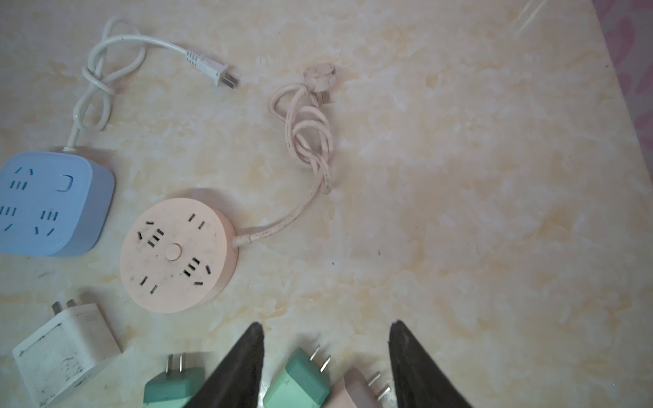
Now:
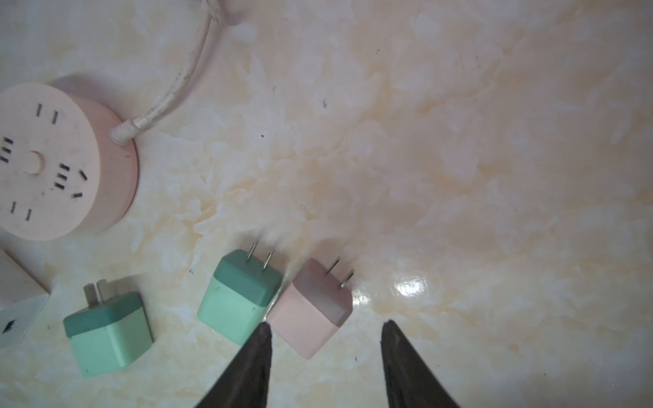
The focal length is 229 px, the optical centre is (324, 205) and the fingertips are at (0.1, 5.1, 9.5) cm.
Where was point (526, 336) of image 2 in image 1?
out of view
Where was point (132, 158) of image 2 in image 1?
[235, 258]
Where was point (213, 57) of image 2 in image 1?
[310, 204]
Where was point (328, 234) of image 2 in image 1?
[369, 349]
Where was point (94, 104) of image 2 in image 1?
[223, 216]
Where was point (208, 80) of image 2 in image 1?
[303, 217]
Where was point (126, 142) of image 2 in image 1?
[237, 247]
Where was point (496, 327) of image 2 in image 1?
out of view
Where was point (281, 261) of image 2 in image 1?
[329, 364]
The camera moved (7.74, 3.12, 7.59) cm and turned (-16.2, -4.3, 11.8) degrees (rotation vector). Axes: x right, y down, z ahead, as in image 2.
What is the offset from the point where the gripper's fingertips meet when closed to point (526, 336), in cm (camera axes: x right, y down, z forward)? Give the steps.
Same point in image 1: out of view, so can't triangulate
Estimated depth ~ 15.9 cm
Right of the camera ~ 14.1 cm
Down from the camera ~ 8.6 cm
From the fingertips = (right, down, depth) - fingertips = (14.1, 8.6, 15.9) - (0.1, 5.1, 9.5) = (14.0, 3.5, 6.4) cm
Between the fingers? no
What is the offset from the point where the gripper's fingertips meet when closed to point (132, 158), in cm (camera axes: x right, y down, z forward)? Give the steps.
Same point in image 1: (235, 258)
Lens distortion: small
With the camera's turn undone = (235, 258) rotated by (16.2, 4.3, -11.8) degrees = (262, 207)
Disparity in x = 262 - 132 = 130 px
Pixels from centre = 262 - 324 = -62 px
Depth = (focal length * move right - pixels from centre * move ahead) / disparity = (229 * 7.74 - (-62) * 7.59) / 130 = (1772.46 - (-470.58)) / 130 = 2243.04 / 130 = 17.3 cm
Right of the camera ~ -14.5 cm
Down from the camera ~ -3.3 cm
From the fingertips = (right, down, depth) - fingertips = (-14.5, -3.3, 17.3) - (0.1, 5.1, 9.5) = (-14.6, -8.4, 7.8) cm
Between the fingers? no
